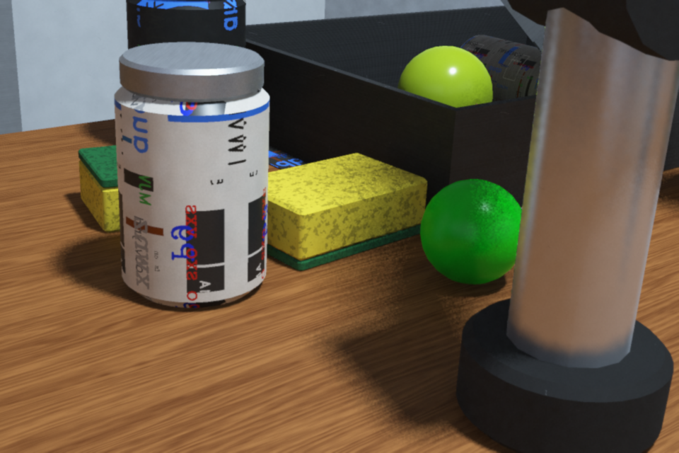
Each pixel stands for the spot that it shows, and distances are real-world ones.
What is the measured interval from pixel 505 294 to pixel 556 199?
16.4 cm

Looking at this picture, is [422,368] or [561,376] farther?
[422,368]

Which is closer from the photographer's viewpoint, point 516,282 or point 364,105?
point 516,282

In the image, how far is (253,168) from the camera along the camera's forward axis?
0.449 m

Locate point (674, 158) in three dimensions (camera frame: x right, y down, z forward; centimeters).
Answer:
(25.9, -5.2, 71.6)

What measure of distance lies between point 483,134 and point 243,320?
0.208 m

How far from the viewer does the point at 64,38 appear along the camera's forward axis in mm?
2082

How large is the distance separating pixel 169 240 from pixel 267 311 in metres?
0.061

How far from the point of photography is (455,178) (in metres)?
0.570

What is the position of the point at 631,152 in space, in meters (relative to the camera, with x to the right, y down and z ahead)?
(0.103, -0.026, 0.324)

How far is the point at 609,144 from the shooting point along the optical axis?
323 mm

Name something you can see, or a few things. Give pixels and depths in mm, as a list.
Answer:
- jar [192,172]: 431 mm
- ball [471,231]: 473 mm

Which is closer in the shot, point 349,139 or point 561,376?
point 561,376

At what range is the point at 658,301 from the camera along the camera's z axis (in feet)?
1.629

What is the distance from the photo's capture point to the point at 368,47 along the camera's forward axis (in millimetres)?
875

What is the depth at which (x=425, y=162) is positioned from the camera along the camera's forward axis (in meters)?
0.582

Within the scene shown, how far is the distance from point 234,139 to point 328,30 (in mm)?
431

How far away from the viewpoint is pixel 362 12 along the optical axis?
13.337 ft
